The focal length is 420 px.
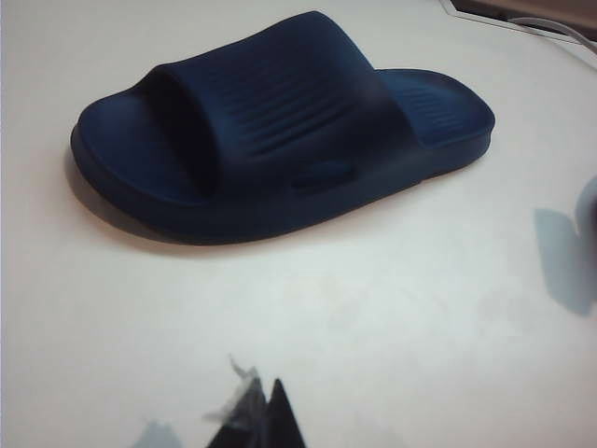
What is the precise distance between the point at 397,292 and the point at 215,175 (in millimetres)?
110

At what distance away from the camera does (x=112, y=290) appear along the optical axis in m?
0.188

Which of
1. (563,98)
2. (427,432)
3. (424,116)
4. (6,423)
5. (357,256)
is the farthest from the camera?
(563,98)

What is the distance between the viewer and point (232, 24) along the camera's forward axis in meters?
0.371

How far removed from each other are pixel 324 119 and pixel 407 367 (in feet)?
0.401

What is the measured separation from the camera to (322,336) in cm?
19.5

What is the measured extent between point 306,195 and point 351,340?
0.074m

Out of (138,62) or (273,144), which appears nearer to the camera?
(273,144)

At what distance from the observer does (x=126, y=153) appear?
207 mm

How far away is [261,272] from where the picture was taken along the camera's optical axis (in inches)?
8.29

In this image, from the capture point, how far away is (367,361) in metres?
0.191

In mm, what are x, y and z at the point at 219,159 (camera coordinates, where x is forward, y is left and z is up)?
(194, 40, 30)

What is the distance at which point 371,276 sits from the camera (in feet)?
0.733

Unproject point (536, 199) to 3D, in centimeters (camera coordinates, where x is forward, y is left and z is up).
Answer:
(29.8, -16.1, 1.8)

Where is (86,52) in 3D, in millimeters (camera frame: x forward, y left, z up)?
(299, 155, 121)

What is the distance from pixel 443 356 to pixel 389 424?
0.045 meters

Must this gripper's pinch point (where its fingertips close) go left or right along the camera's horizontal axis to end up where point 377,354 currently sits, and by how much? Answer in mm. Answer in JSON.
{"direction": "right", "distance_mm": 42}

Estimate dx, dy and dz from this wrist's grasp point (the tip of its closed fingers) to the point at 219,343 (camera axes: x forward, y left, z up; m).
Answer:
(0.088, 0.028, -0.013)

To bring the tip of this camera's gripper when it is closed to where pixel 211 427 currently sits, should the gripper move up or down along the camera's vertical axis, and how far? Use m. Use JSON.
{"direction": "down", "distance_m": 0.038}

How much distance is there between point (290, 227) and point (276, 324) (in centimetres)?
5.5

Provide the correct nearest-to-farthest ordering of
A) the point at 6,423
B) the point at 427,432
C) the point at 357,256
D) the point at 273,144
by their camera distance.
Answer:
1. the point at 6,423
2. the point at 427,432
3. the point at 273,144
4. the point at 357,256

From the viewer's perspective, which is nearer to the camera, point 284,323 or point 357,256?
point 284,323

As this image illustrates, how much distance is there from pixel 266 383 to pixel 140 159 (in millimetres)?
122

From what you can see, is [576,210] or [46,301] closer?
[46,301]

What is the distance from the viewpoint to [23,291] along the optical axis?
17.9 cm

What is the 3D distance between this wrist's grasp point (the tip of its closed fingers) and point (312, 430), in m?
0.085

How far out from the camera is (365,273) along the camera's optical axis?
224 mm
